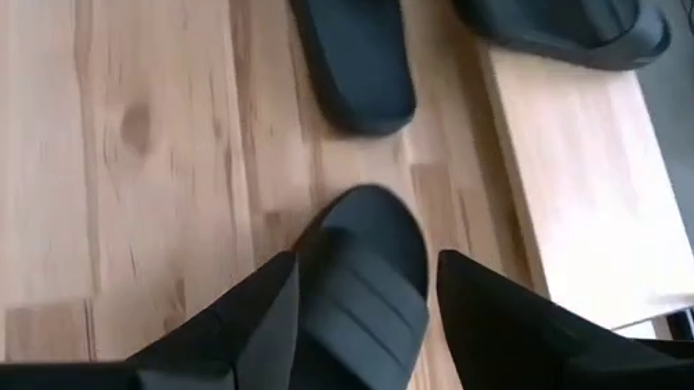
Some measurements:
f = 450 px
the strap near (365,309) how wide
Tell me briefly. It measures about 0.085 metres.
